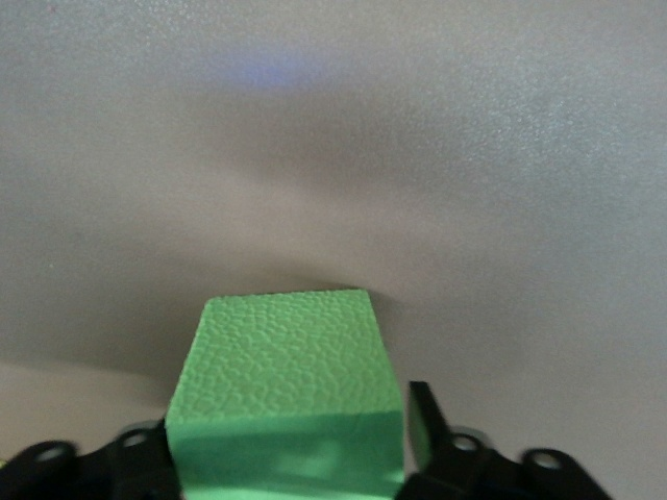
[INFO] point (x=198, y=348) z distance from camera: 12 cm
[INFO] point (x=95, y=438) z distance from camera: 17 cm
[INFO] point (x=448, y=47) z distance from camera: 12 cm
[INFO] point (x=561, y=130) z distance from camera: 13 cm
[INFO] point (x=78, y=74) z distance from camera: 11 cm
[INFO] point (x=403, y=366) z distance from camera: 17 cm
